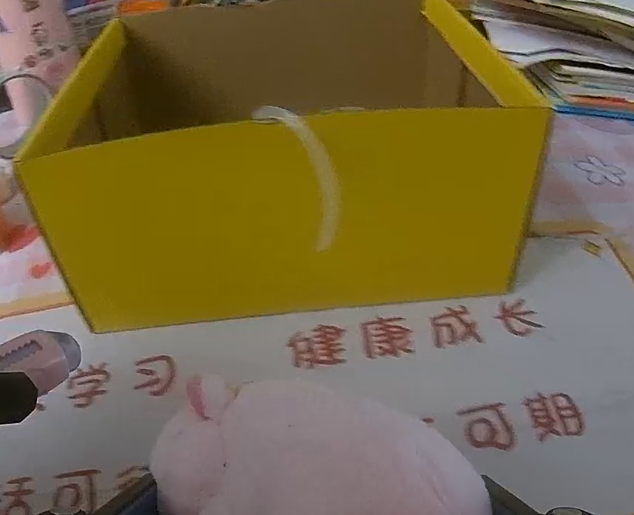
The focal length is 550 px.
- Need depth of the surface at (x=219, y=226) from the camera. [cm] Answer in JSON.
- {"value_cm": 25.5}
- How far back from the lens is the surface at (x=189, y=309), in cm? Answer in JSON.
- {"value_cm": 29.0}
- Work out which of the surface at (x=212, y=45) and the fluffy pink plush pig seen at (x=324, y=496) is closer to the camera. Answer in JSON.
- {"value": "fluffy pink plush pig seen at (x=324, y=496)"}
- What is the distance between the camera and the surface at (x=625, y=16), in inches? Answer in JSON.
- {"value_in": 15.3}
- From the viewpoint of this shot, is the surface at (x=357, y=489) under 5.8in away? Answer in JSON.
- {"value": true}
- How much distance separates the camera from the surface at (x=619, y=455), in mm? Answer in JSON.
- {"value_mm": 225}
